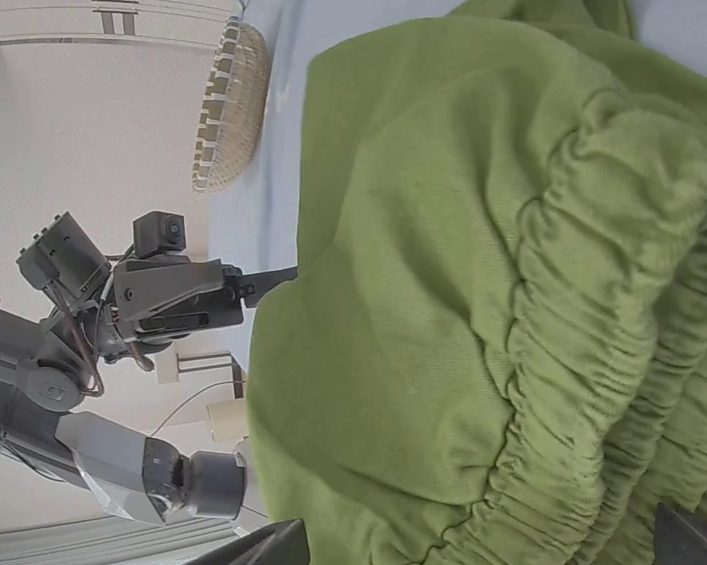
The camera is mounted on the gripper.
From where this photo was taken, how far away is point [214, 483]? Maybe 42.8 cm.
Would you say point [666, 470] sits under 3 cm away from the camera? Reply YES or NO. NO
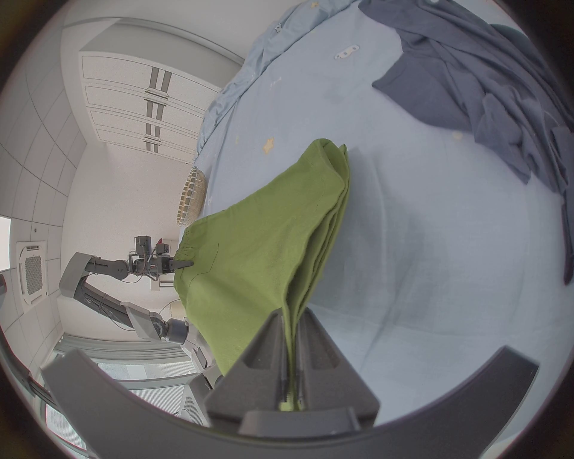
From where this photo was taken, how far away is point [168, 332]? Maybe 37.0 cm.
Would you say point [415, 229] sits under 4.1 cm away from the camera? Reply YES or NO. NO
